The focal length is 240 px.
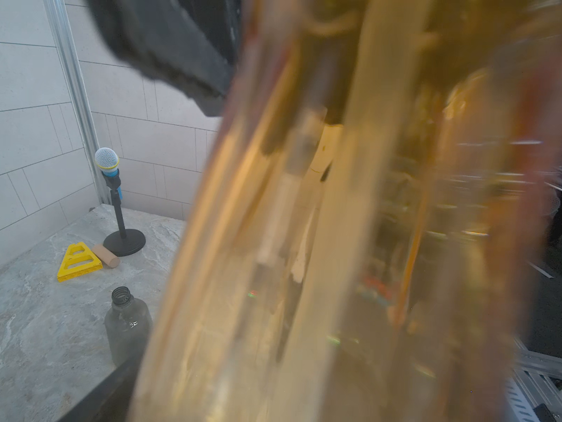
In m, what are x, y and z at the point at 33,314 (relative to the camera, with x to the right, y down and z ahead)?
(-0.515, 0.201, 0.434)

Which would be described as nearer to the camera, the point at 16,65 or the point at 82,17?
the point at 16,65

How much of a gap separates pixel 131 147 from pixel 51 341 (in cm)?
54.8

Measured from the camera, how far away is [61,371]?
36.7cm

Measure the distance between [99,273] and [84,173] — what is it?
1.232 feet

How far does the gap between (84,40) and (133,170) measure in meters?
0.349

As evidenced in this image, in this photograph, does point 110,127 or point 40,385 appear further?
point 110,127

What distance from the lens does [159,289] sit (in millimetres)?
541

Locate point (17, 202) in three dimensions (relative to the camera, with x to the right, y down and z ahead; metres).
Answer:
(-0.687, -0.023, 0.551)

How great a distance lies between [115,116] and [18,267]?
18.24 inches

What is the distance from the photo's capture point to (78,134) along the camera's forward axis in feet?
2.256

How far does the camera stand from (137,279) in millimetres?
551

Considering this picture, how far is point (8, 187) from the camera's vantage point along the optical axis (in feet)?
1.732

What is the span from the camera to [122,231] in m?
0.641

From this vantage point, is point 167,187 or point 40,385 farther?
point 167,187

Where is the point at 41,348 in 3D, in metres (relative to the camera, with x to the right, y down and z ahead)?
(-0.448, 0.239, 0.388)

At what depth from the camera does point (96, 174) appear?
0.766 meters

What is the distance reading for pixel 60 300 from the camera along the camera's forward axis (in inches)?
18.48

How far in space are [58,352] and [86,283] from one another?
0.531 feet

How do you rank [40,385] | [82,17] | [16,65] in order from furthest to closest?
[82,17] > [16,65] > [40,385]

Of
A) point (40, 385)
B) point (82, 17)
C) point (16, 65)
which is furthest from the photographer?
point (82, 17)

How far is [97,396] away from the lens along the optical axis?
0.187 ft

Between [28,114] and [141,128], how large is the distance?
26.0 cm
